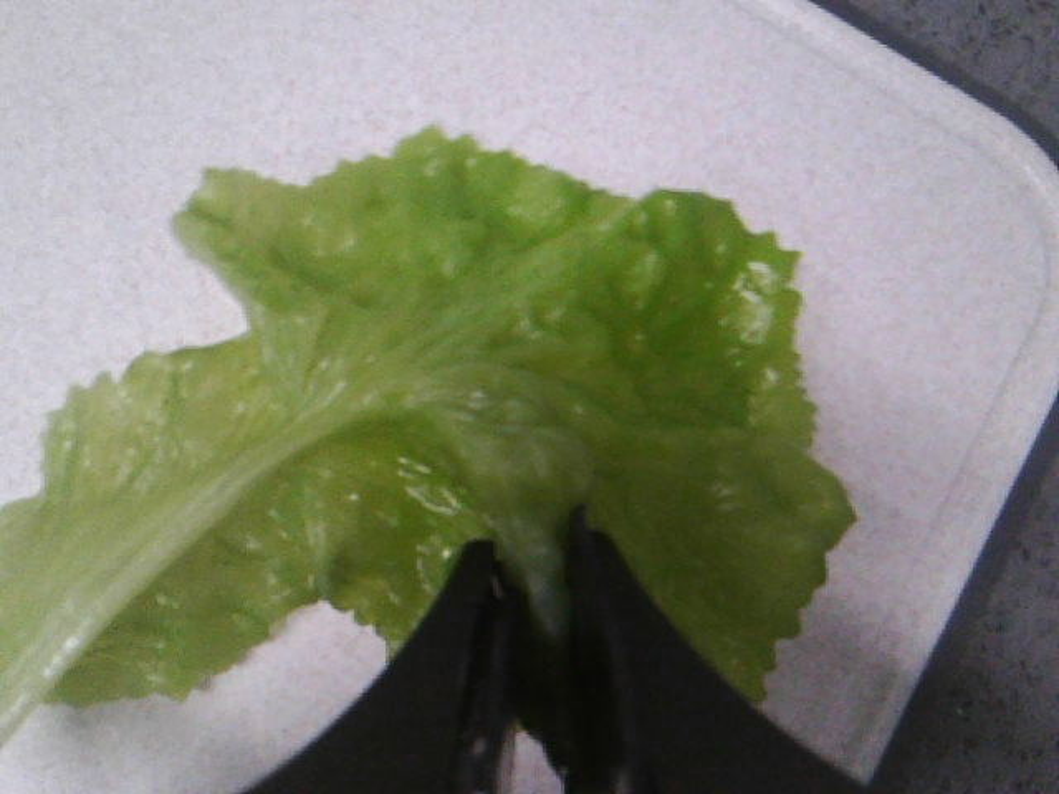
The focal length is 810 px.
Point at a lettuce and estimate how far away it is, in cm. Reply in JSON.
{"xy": [490, 343], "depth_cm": 13.6}
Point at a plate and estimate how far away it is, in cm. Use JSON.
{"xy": [917, 202], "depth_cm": 17.3}
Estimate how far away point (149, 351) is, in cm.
15.1
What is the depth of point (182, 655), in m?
0.136
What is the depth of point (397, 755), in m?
0.066
